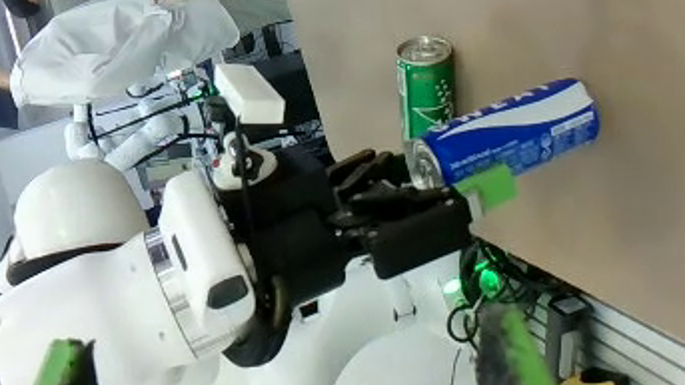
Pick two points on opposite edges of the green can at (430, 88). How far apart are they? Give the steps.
Actual size ≈ 5.3 cm
Endpoints: (398, 88), (454, 88)
Size in pixels = 454 − 398 = 56 px
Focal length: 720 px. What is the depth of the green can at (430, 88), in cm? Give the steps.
Depth = focal length × actual size ÷ size in pixels = 720 × 5.3 ÷ 56 = 68.1 cm
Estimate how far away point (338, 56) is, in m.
0.992
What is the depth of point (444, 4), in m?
0.652
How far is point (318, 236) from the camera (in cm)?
41.6
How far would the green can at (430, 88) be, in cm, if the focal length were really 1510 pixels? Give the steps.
Depth = focal length × actual size ÷ size in pixels = 1510 × 5.3 ÷ 56 = 142.9 cm
